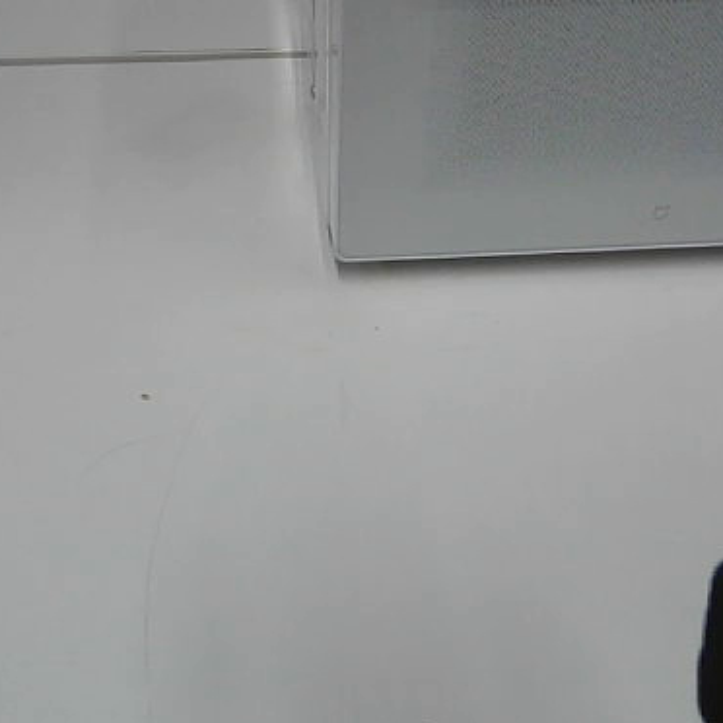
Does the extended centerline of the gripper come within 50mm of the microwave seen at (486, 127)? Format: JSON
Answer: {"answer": false}
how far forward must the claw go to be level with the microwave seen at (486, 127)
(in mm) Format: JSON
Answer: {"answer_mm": 393}
